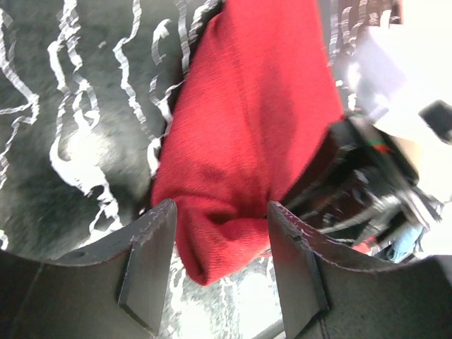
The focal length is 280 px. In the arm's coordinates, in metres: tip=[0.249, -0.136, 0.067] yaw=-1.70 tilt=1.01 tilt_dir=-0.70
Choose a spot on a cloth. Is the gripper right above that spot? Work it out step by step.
Cloth: pixel (258, 105)
Where the gripper would land: (176, 196)
Error right in the picture ≈ 0.071 m
Error up in the picture ≈ 0.069 m
Picture right, in the arm's axes = (cos(yaw), sin(yaw)) = (cos(-1.70), sin(-1.70)) = (-0.129, -0.992)
Picture up, in the arm's axes = (-sin(yaw), cos(yaw)) = (0.992, -0.129)
Move = error right · picture right + error up · picture up = 0.071 · (-0.129, -0.992) + 0.069 · (0.992, -0.129) = (0.059, -0.079) m
Goal = tip + move = (0.249, -0.136) + (0.059, -0.079) = (0.308, -0.215) m
Length of the move = √(0.059² + (-0.079)²) = 0.099 m
Lined up (within 0.02 m)? 0.099 ≥ 0.02, so no
